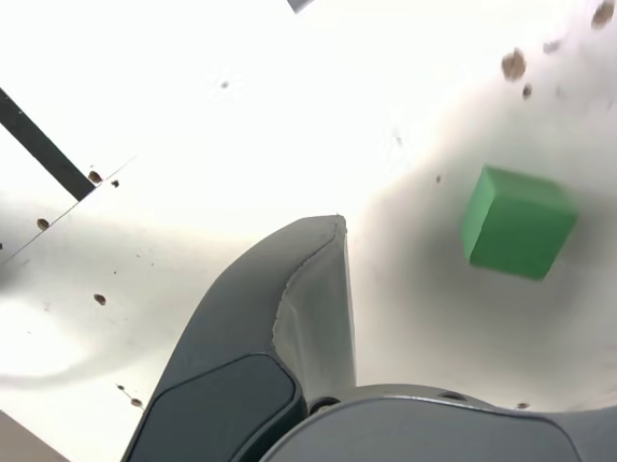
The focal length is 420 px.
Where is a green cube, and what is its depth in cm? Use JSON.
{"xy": [517, 222], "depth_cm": 19.7}
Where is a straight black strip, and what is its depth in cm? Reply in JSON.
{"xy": [44, 146], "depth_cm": 26.0}
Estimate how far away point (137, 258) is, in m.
0.294
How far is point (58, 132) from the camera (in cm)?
25.4
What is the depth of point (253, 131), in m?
0.235
